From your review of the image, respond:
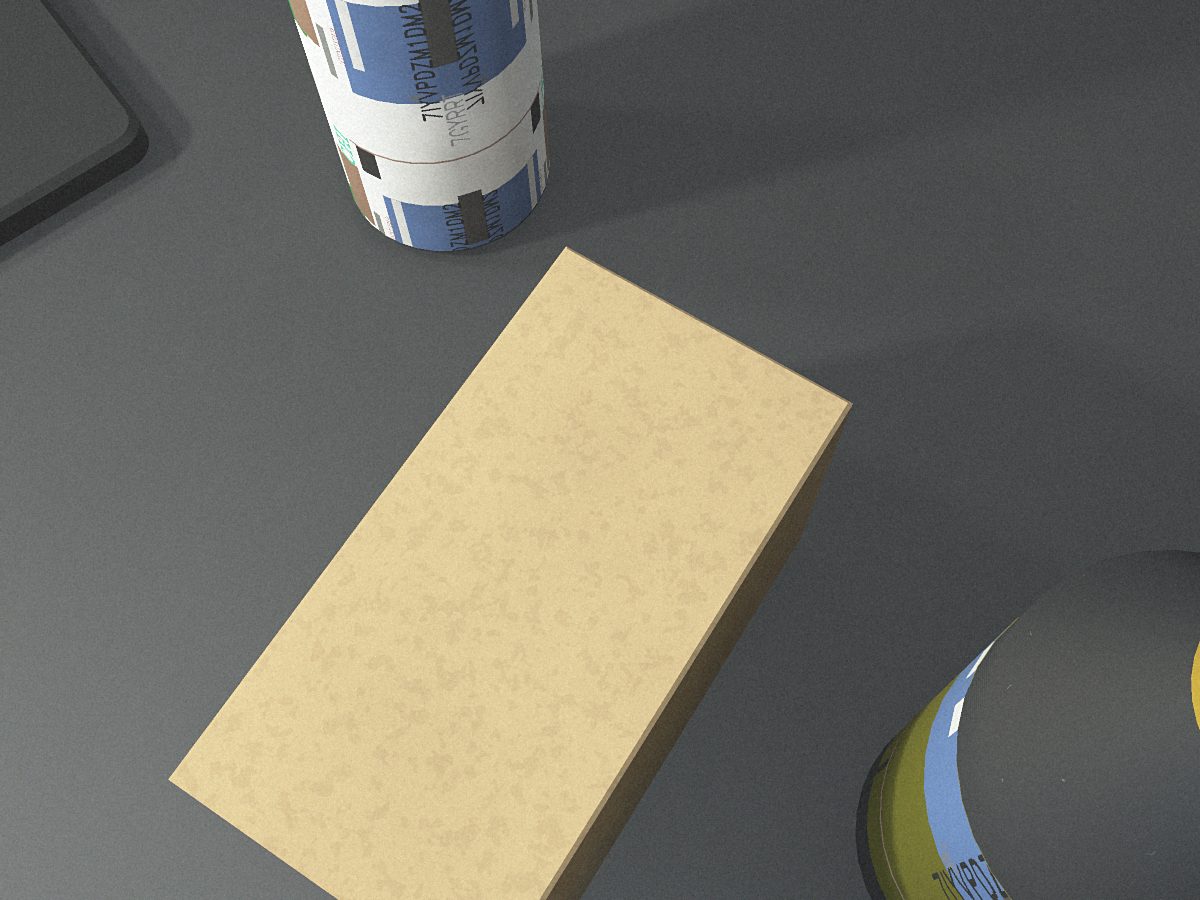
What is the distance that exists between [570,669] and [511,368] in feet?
0.188

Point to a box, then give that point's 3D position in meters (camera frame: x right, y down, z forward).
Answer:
[526,607], at (-0.013, 0.027, 0.225)

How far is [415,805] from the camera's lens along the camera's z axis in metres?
0.213

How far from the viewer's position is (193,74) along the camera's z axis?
1.202 feet

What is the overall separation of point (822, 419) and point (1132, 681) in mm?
84

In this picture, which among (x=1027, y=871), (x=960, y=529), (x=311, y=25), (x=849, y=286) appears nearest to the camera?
(x=1027, y=871)

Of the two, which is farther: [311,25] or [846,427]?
[846,427]

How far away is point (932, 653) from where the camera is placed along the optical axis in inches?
11.85

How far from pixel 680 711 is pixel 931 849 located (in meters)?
0.056

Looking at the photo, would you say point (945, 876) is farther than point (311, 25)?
No

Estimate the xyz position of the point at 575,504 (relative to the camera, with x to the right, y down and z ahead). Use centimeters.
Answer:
(-0.4, 1.0, 23.3)

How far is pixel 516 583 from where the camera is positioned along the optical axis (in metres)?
0.227

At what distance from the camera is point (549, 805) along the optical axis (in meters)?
0.213

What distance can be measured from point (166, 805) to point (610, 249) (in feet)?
0.562

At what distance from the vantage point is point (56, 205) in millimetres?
345

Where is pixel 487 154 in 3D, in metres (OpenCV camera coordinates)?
(-0.026, -0.069, 0.306)

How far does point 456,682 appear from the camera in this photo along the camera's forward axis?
0.724 ft

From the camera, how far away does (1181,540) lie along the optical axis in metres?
0.311
